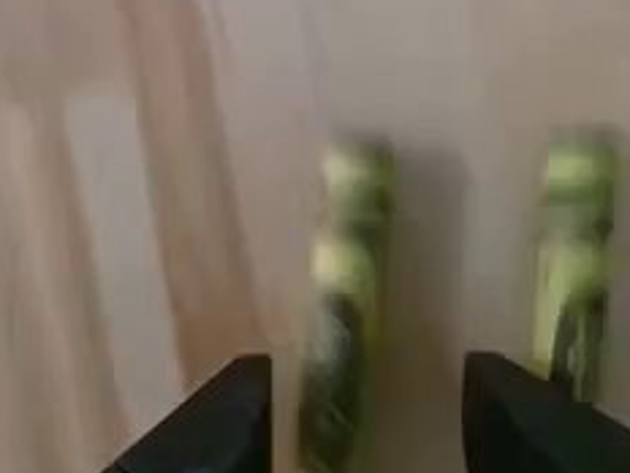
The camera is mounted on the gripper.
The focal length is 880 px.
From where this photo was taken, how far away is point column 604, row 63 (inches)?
Approx. 4.5 inches.
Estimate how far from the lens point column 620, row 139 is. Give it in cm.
Approx. 11.5 centimeters.
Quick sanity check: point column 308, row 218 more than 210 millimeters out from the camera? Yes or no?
No.
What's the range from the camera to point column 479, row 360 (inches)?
Approx. 4.1 inches.
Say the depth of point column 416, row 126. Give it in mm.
Approx. 115 millimeters.
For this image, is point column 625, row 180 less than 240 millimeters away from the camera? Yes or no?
Yes.
